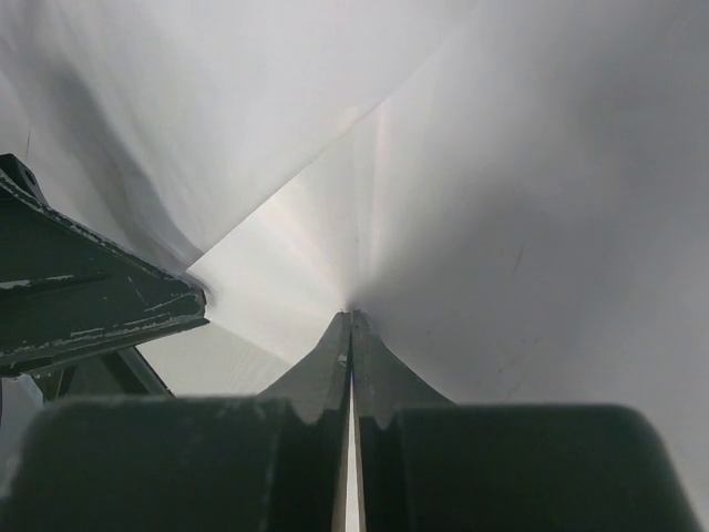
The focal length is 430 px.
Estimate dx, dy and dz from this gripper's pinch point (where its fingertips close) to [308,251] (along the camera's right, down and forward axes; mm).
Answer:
(-16, -25, 6)

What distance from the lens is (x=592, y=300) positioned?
0.110m

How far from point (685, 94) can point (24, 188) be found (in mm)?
208

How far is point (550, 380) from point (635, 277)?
0.037 meters

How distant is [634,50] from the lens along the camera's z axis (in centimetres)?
9.1

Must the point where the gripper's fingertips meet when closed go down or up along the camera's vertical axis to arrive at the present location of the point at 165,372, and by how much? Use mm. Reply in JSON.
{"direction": "down", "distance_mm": 37}

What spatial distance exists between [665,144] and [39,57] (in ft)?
0.880

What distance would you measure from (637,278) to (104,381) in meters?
0.288

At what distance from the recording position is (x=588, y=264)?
108 millimetres

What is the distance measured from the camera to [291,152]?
0.482 feet

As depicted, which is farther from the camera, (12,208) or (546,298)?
(12,208)

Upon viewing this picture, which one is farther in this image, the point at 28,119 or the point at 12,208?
the point at 28,119

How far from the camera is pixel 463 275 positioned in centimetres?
12.6

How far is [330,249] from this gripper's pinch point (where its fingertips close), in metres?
0.026

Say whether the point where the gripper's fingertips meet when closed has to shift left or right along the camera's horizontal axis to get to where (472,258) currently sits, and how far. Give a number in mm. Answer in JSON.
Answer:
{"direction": "right", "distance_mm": 35}

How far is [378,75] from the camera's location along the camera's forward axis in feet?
0.405

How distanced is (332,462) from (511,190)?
0.287 feet

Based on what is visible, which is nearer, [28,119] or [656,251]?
[656,251]

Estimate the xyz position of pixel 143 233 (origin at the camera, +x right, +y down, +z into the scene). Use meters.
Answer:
(-0.103, -0.019, 0.208)

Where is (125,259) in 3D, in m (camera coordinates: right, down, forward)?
(-0.092, -0.005, 0.172)

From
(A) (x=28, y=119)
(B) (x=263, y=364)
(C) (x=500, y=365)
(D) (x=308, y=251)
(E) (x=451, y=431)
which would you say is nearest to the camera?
(E) (x=451, y=431)

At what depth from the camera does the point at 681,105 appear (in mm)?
90

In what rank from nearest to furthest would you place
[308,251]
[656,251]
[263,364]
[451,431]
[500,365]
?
[451,431] → [656,251] → [500,365] → [308,251] → [263,364]

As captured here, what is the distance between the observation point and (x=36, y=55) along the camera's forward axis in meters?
0.216

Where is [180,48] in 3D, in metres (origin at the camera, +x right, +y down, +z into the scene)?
(-0.066, -0.084, 0.161)

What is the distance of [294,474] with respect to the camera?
0.131 feet

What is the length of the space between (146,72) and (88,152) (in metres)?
0.066
